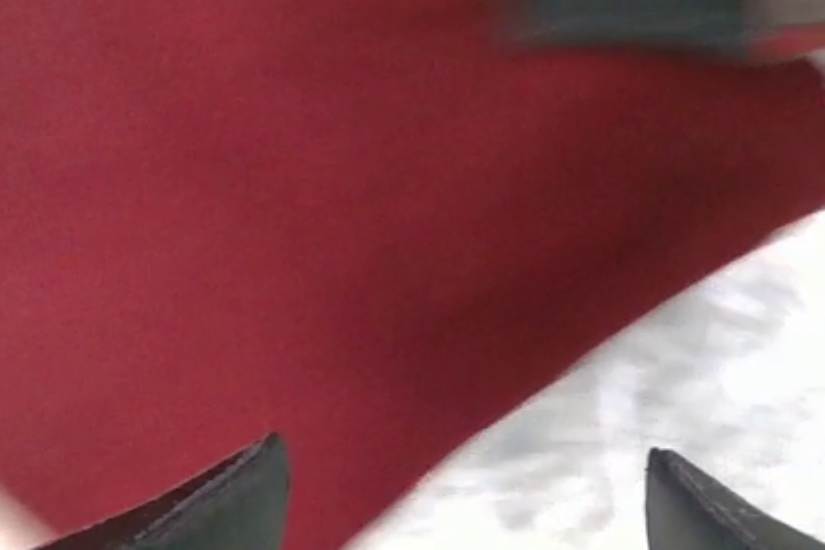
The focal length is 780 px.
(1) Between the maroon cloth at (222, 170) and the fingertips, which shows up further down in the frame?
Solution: The fingertips.
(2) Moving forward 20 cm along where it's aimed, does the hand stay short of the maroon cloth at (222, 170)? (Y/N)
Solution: N.
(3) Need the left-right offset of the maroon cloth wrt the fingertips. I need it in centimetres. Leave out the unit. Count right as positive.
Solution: -6.9
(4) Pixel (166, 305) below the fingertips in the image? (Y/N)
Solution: N.
